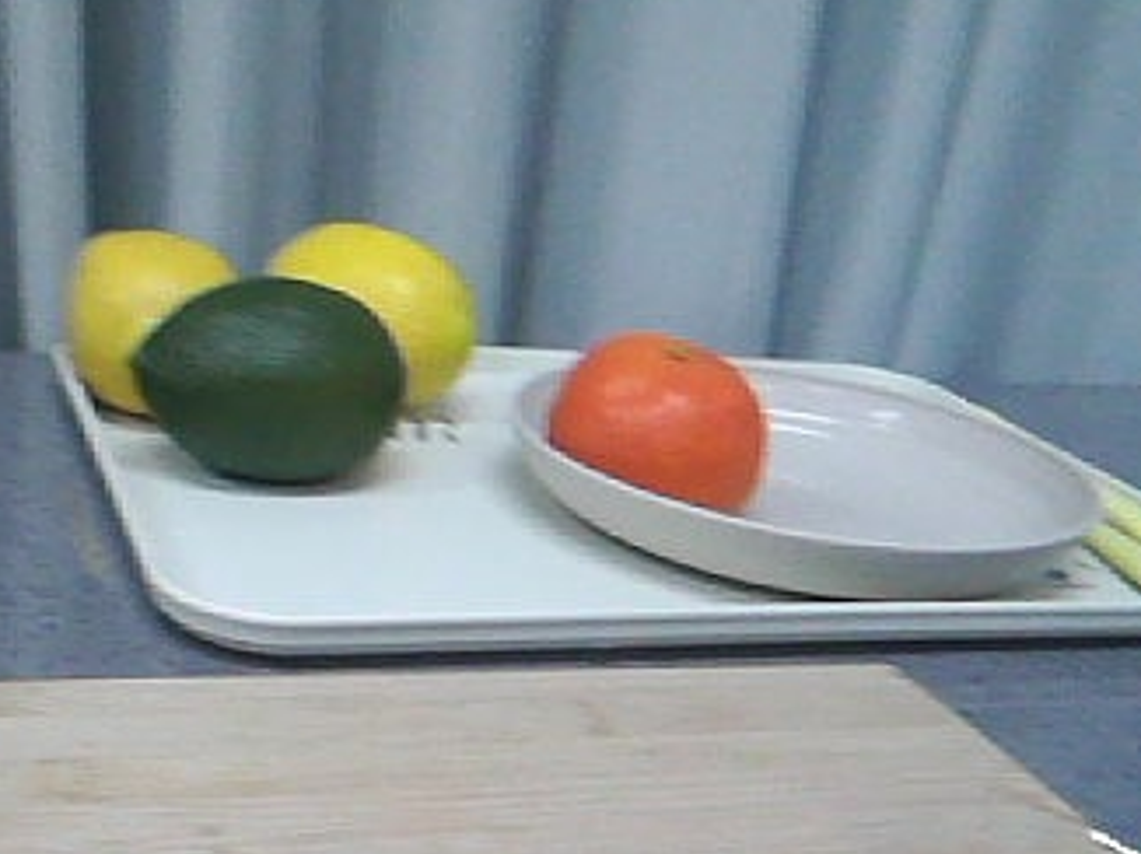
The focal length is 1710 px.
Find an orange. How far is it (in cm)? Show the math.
Pixel: (649, 407)
Edge pixels: (567, 374), (765, 454)
Size in pixels = sqrt((765 - 567)^2 + (454 - 374)^2) = 214 px
Actual size ≈ 6.8 cm
Distance = focal length * actual size / size in pixels = 1710 * 6.8 / 214 = 54.3 cm
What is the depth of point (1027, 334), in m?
0.862
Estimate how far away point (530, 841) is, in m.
0.347
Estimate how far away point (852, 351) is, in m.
0.821
